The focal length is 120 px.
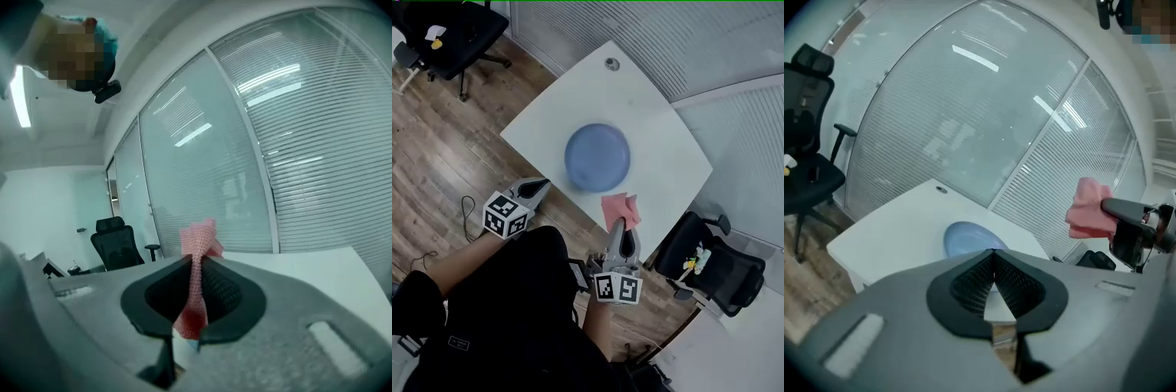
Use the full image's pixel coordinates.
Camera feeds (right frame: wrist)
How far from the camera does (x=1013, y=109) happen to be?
581 millimetres

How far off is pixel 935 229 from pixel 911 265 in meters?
0.140

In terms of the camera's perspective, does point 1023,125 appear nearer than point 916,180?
Yes

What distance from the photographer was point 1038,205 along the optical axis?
77.7cm

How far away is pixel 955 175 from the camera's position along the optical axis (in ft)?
2.295

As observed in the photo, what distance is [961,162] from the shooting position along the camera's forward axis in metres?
0.675

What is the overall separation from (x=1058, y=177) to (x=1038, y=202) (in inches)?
9.31

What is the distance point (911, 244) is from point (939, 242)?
0.259 feet

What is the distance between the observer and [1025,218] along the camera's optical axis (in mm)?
801

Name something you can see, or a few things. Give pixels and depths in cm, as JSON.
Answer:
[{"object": "cloth", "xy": [1088, 209], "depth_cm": 15.2}]

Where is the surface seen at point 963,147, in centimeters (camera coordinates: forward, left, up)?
(64.9, 10.0, 27.9)

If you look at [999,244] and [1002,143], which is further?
[1002,143]

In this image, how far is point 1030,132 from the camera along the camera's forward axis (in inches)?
24.70

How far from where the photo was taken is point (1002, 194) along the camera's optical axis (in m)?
0.741

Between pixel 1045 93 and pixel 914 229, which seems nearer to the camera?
pixel 914 229

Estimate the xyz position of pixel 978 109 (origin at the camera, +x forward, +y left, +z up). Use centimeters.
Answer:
(57.9, 2.2, 49.8)

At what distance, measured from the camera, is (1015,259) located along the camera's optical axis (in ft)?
0.270

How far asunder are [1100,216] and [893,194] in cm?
99.0
